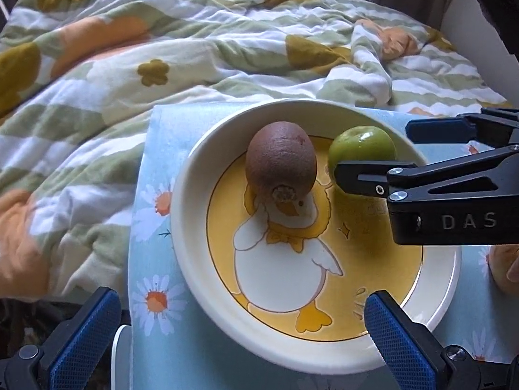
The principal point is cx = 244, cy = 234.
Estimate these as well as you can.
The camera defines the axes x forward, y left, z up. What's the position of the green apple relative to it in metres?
(0.176, -0.079, 0.042)

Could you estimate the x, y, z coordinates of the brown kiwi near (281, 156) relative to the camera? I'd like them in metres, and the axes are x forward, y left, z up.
(0.180, -0.023, 0.032)

